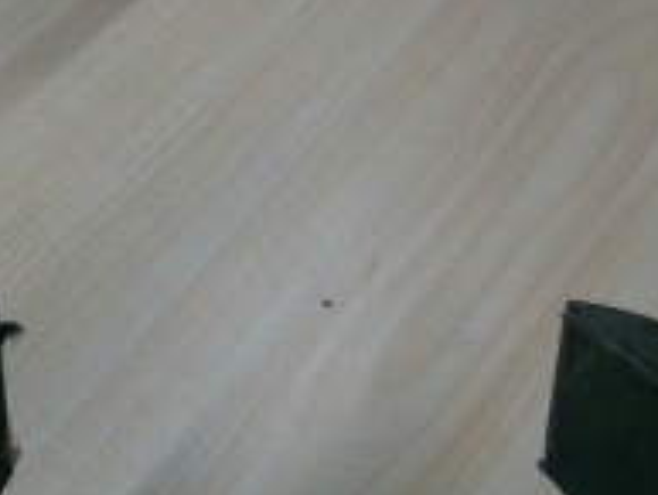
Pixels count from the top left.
Quick one: depth of pixel [277, 295]? Tell me briefly.
Pixel [277, 295] lies at roughly 14.7 cm from the camera.
Give me the depth of pixel [189, 373]. Tell me briefly.
Pixel [189, 373] is at a depth of 13.6 cm.
I need to know: is pixel [80, 172] over 20 cm from the camera? (yes/no)
no
Please give distance of pixel [247, 25] from pixel [301, 80]. Tell me briefly.
The distance of pixel [247, 25] from pixel [301, 80] is about 2.5 cm.
Of the two, pixel [73, 479] and pixel [349, 11], which one is farther back? Tell me briefly.
Between pixel [73, 479] and pixel [349, 11], the object deeper in the scene is pixel [349, 11].
